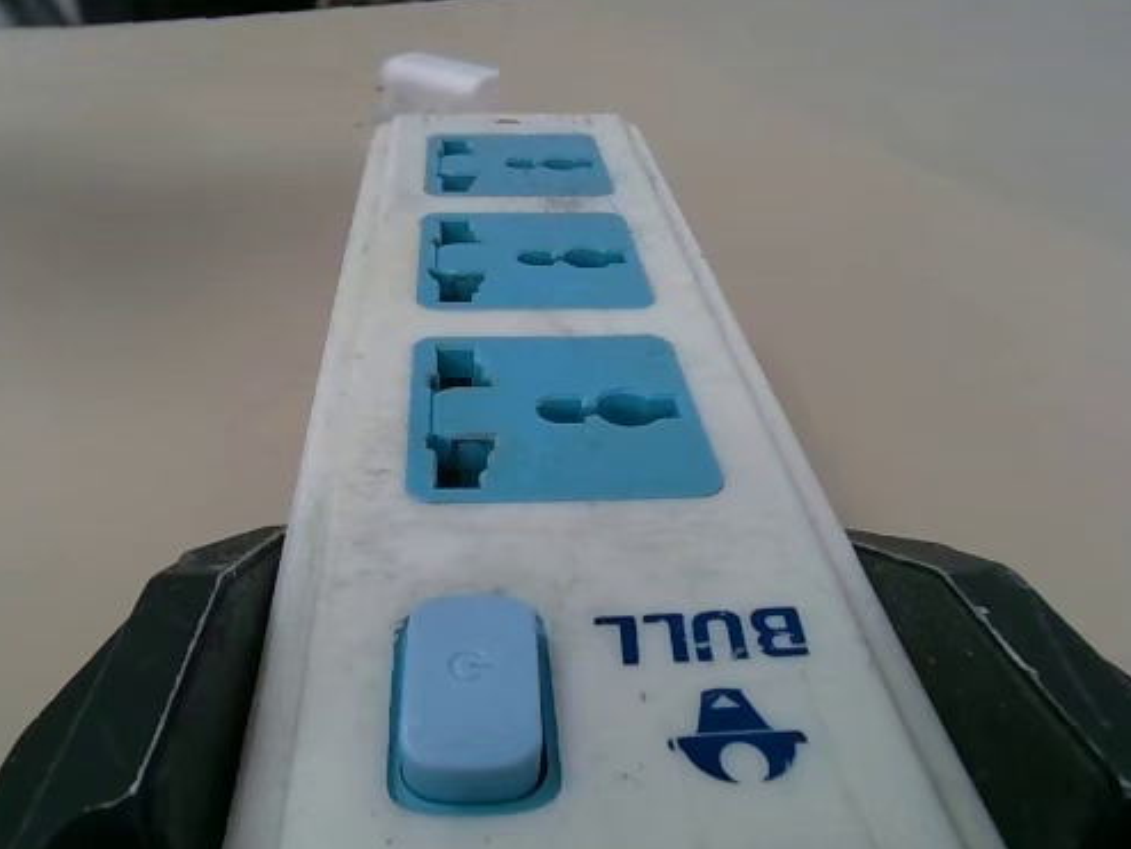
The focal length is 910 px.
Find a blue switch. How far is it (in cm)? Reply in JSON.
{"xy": [470, 680], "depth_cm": 6.8}
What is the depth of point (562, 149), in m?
0.171
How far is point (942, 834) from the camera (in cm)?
6.2
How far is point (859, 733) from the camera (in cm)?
6.8
